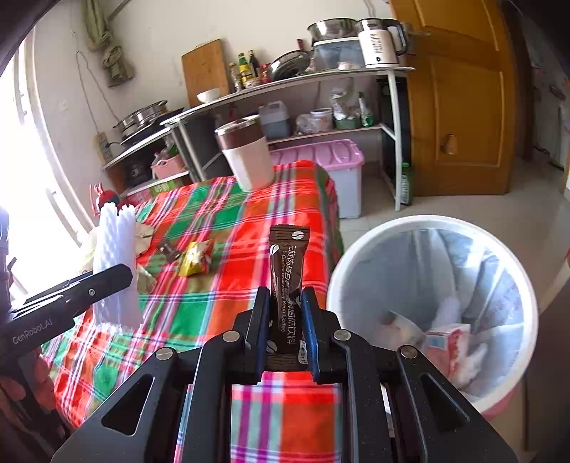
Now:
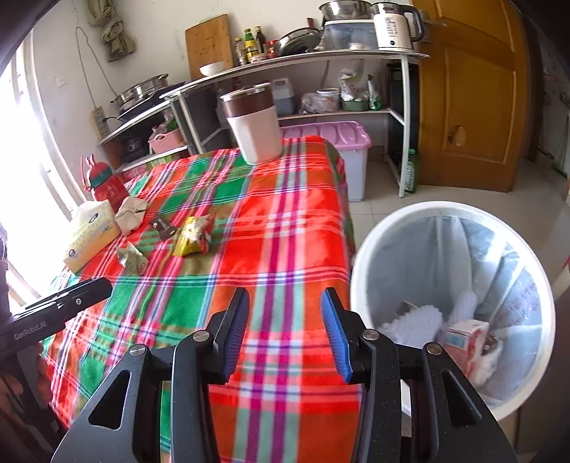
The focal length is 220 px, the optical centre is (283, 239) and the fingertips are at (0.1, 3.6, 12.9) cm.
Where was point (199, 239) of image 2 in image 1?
[200, 261]
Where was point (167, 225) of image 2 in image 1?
[173, 250]
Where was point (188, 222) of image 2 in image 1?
[191, 246]
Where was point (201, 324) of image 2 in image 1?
[203, 333]
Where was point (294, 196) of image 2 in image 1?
[283, 220]
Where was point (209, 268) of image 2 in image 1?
[210, 285]
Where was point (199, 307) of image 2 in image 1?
[201, 319]
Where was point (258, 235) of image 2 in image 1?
[251, 257]
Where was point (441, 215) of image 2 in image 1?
[418, 228]
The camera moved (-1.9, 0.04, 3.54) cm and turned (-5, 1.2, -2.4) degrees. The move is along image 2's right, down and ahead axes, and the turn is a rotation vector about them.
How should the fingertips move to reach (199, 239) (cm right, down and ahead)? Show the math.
Match in image 1: (200, 261)
Lens distortion: small
Without the rotation = (200, 261) rotated by (5, -1.2, 2.4) degrees = (195, 238)
Disparity in x = 195 − 199 = -4 px, too small to triangulate
Estimated depth ≈ 21.7 cm
Right of the camera ≈ -8.7 cm
Down from the camera ≈ -0.1 cm
Offset = (right, down, depth) − fingertips = (-8.7, -0.1, 21.7) − (0.1, 3.6, 12.9) = (-8.8, -3.7, 8.8) cm
Between the fingers? no
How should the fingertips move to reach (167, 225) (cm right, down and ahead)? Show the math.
Match in image 1: (173, 250)
Lens distortion: too large to triangulate
Estimated depth ≈ 27.8 cm
Right of the camera ≈ -16.2 cm
Down from the camera ≈ -2.0 cm
Offset = (right, down, depth) − fingertips = (-16.2, -2.0, 27.8) − (0.1, 3.6, 12.9) = (-16.3, -5.6, 14.9) cm
Between the fingers? no
